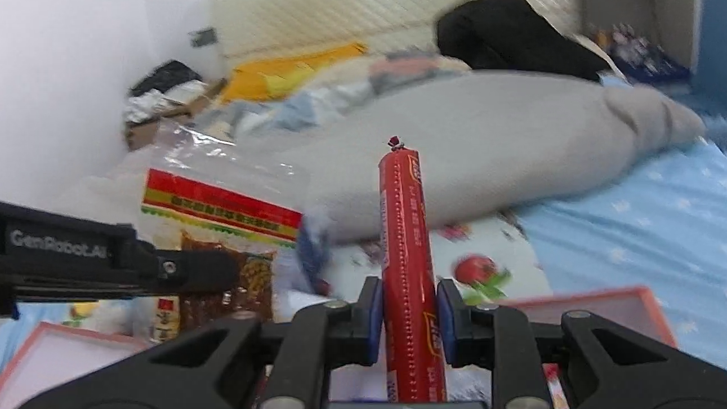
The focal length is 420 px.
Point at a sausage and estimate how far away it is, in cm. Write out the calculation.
Location: (409, 268)
Endpoints: (382, 271), (433, 268)
Size in pixels = √((433 - 382)² + (271 - 268)²) = 51 px
Actual size ≈ 1.7 cm
Depth = focal length · actual size / size in pixels = 420 · 1.7 / 51 = 14.0 cm
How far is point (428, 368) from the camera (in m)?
0.116
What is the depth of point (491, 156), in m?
0.748
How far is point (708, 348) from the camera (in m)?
0.396
